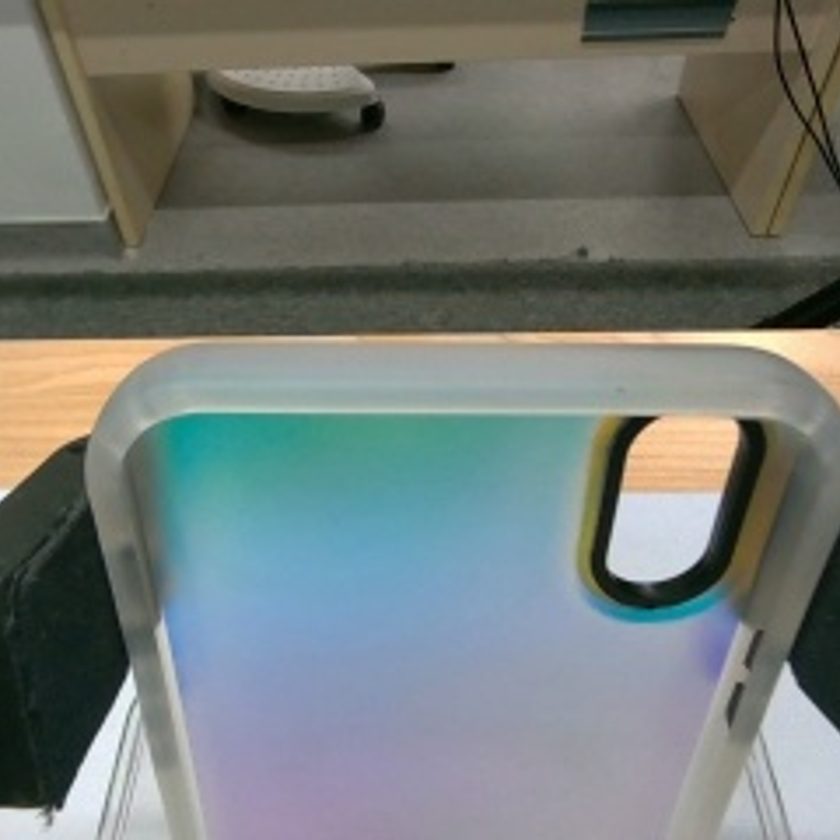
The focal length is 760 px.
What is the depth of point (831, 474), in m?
0.068
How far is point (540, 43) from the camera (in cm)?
114.0
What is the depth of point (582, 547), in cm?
7.4
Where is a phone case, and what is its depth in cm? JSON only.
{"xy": [414, 680], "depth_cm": 8.1}
